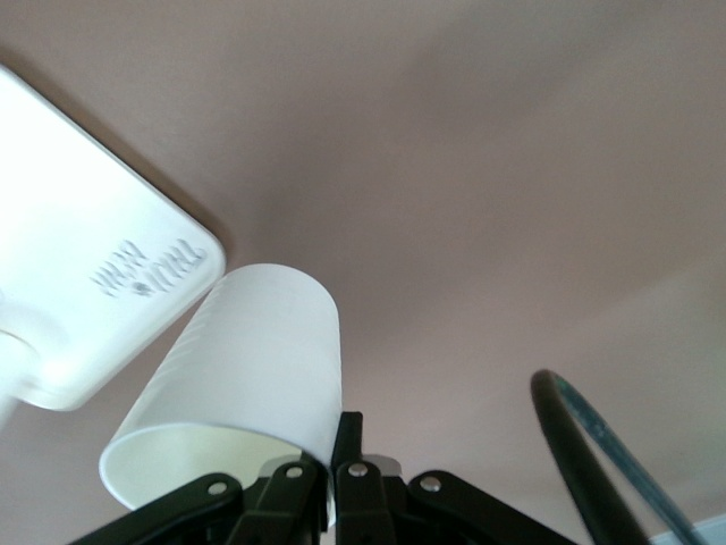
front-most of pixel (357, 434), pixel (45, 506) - Pixel (357, 434).
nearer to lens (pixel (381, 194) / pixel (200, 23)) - Pixel (200, 23).
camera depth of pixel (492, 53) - 27.9 cm.
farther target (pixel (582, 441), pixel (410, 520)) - Pixel (582, 441).
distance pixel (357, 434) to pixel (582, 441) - 7.5 cm.
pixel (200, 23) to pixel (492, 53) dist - 18.5 cm.
